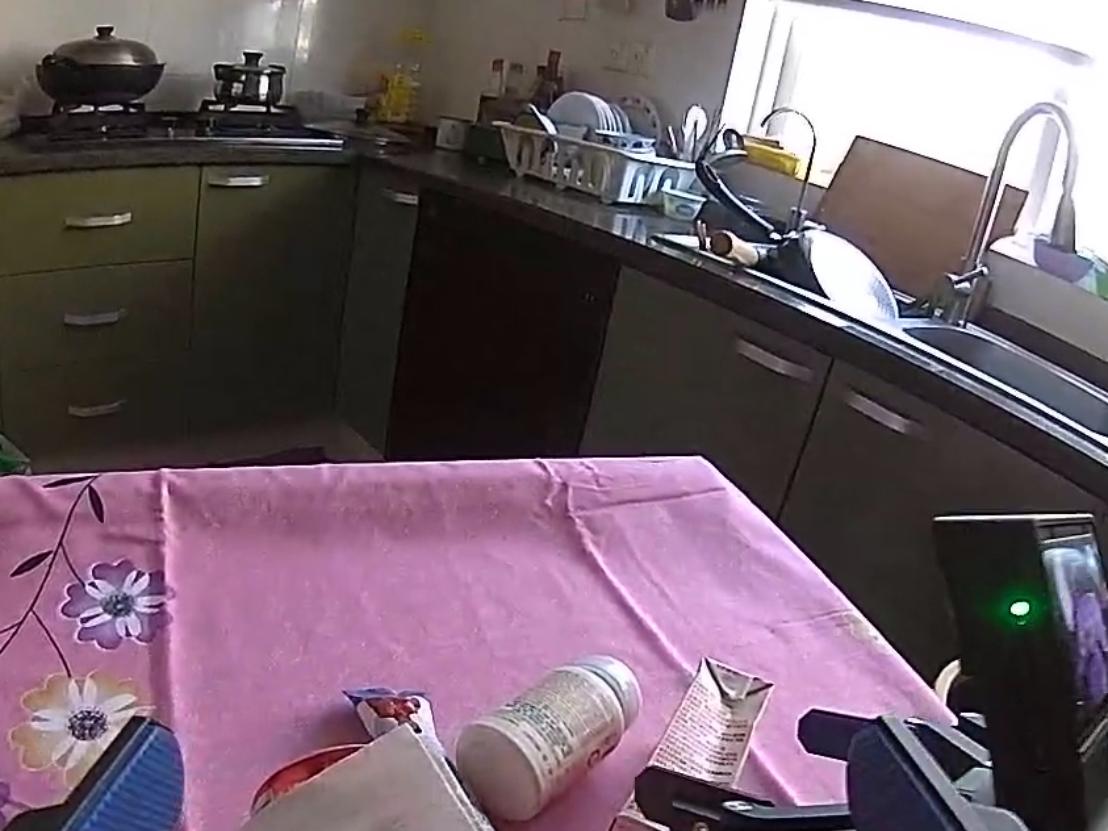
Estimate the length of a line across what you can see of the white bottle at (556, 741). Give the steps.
Physical size: about 4.1 cm
Edge pixels: (524, 693), (578, 773)
Apparent size = sqrt((578 - 524)^2 + (773 - 693)^2) = 97 px
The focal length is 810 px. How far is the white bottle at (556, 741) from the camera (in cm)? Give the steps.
Distance from the camera = focal length * physical size / apparent size = 810 * 4.1 / 97 = 34.2 cm
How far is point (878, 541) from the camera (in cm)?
98.6
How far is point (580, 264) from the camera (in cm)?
132.8
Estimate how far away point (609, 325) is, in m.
1.306
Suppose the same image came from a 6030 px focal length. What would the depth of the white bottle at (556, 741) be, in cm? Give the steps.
Distance from the camera = focal length * physical size / apparent size = 6030 * 4.1 / 97 = 254.9 cm
